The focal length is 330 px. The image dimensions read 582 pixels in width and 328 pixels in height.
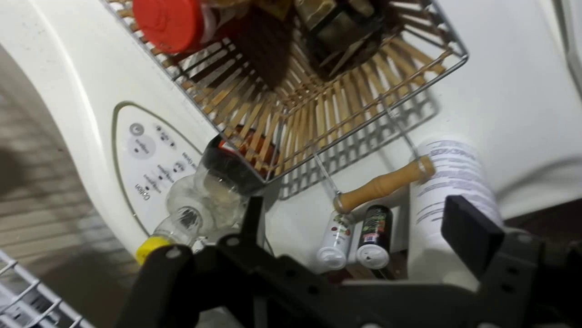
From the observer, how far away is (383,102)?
0.33 meters

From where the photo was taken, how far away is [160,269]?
10.0 centimetres

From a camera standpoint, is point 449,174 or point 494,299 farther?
point 449,174

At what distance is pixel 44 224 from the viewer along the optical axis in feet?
2.00

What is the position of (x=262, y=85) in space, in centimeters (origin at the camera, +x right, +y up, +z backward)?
(-4.1, 10.7, -44.3)

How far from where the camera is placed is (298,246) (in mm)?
574

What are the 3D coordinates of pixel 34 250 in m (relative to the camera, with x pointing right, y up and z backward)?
(-0.450, -0.146, -0.582)

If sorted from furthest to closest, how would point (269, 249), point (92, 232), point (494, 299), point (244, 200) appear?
1. point (92, 232)
2. point (269, 249)
3. point (244, 200)
4. point (494, 299)

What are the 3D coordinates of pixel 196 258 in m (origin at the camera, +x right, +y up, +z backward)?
(-0.033, -0.032, -0.115)

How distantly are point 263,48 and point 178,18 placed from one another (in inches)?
5.33

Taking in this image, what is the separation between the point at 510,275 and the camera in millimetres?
91

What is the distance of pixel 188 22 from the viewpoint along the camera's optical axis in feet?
1.01

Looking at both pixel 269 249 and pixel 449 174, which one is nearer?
pixel 449 174

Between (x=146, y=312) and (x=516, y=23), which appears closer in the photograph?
(x=146, y=312)

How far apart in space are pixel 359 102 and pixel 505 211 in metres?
0.26

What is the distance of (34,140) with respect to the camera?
2.138 ft

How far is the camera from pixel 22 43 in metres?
0.46

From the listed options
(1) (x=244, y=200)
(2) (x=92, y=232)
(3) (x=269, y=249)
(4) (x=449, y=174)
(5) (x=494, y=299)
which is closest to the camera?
(5) (x=494, y=299)

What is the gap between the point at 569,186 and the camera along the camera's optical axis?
408 millimetres

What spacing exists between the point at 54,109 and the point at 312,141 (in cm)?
35.6

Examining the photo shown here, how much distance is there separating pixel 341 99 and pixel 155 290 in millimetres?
324

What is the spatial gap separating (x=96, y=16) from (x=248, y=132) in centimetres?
27.4

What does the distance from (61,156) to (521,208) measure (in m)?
0.81
